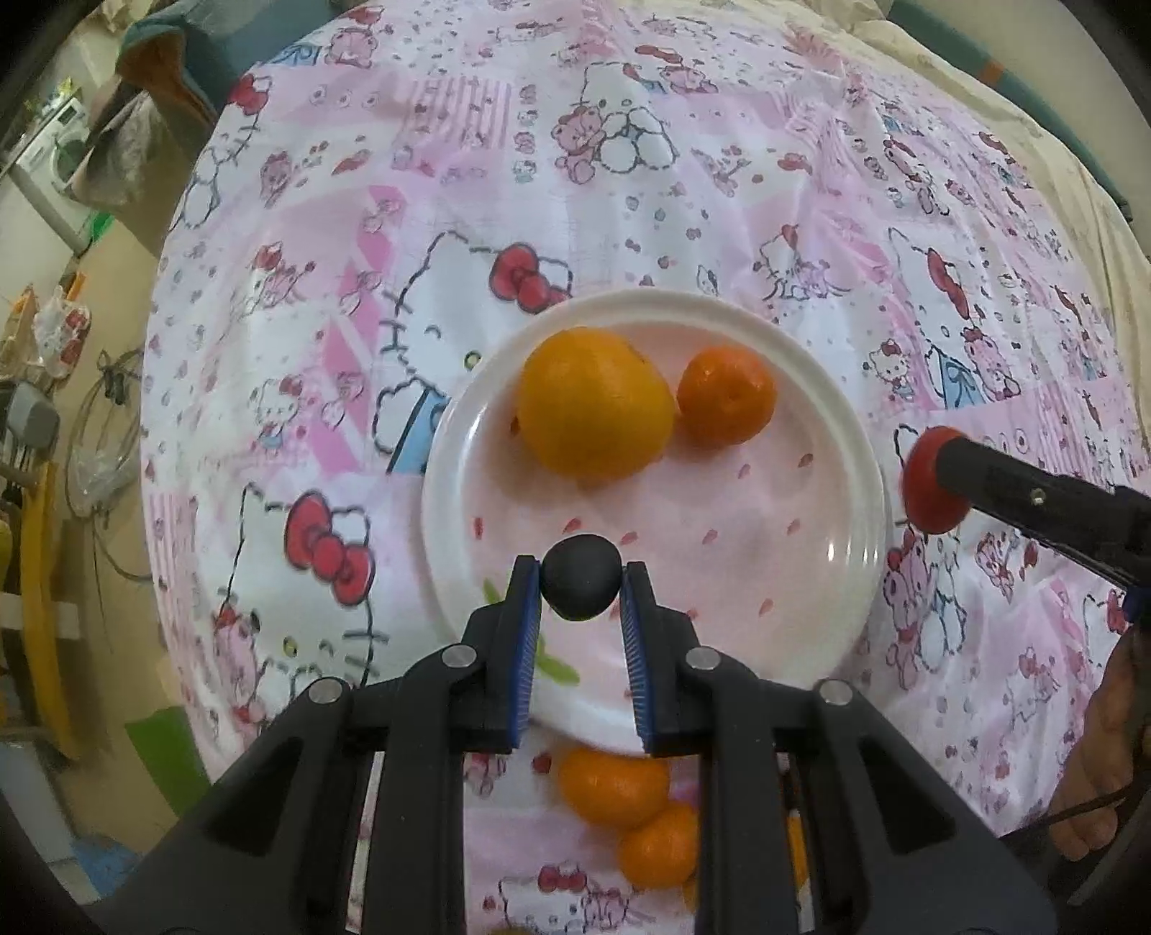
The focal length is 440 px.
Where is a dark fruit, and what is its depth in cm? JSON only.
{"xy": [579, 585], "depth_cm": 11.0}
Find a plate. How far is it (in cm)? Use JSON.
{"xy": [826, 402], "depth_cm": 18.7}
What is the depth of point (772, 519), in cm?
19.2
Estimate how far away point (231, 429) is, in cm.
16.3
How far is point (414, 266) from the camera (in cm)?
20.3
